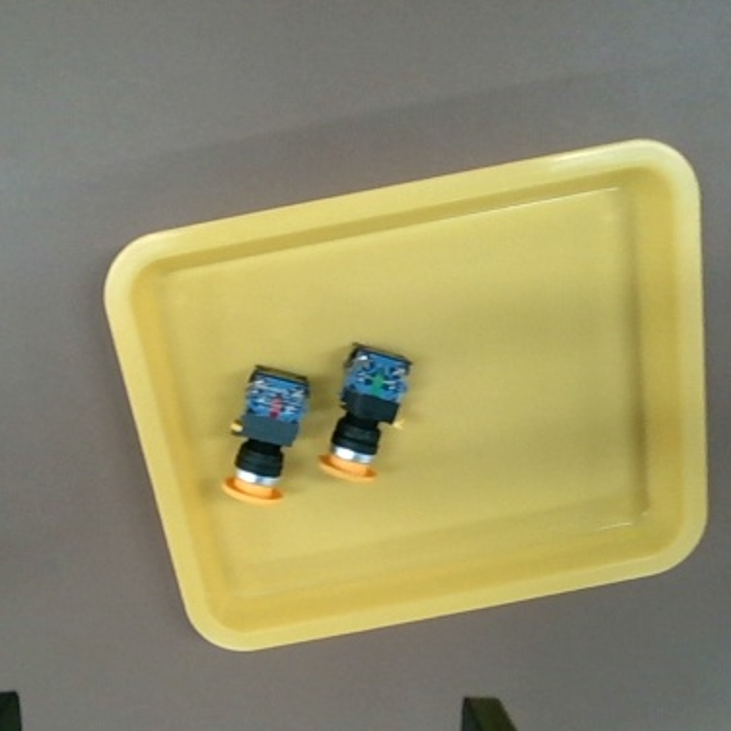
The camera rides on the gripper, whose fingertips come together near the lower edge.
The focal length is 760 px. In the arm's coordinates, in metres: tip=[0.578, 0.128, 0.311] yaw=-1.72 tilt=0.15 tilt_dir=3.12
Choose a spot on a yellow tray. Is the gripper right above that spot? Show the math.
Yellow tray: pixel (535, 284)
Going straight down, the gripper lands at: (266, 409)
Offset right in the image ≈ 0.165 m
Offset up in the image ≈ 0.070 m
Image right, in the arm's axes = (cos(yaw), sin(yaw)) = (cos(-1.72), sin(-1.72)) = (-0.149, -0.989)
Image up, in the arm's axes = (-sin(yaw), cos(yaw)) = (0.989, -0.149)
Move = offset right × image right + offset up × image up = 0.165 × (-0.149, -0.989) + 0.070 × (0.989, -0.149) = (0.045, -0.174) m
Goal = tip + move = (0.578, 0.128) + (0.045, -0.174) = (0.623, -0.046) m
Distance to move = √(0.045² + (-0.174)²) = 0.180 m
Lined up (within 0.02 m)? 0.180 ≥ 0.02, so no
